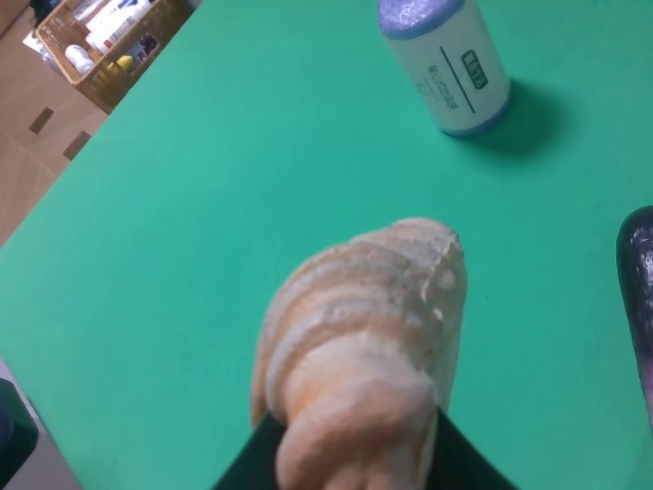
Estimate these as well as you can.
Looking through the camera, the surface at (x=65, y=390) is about 0.566 m away.
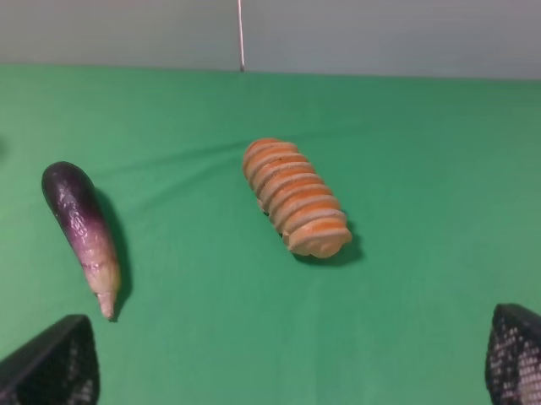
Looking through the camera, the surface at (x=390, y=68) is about 0.697 m away.
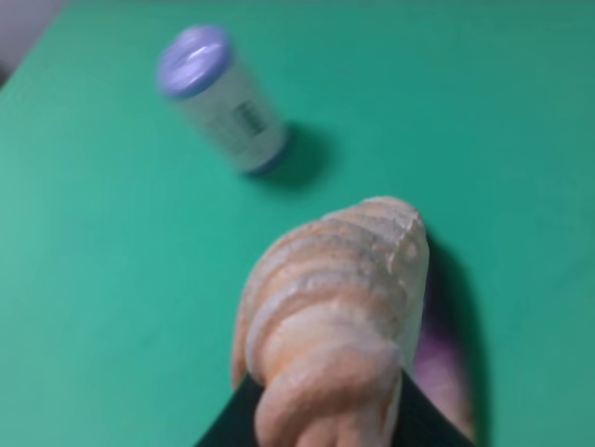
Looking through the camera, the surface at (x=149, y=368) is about 0.460 m away.
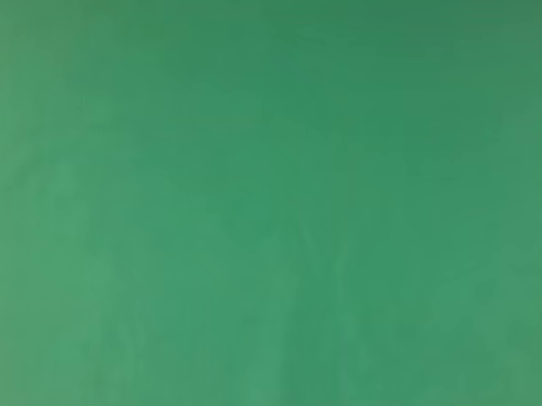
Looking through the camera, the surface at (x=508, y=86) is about 0.602 m away.
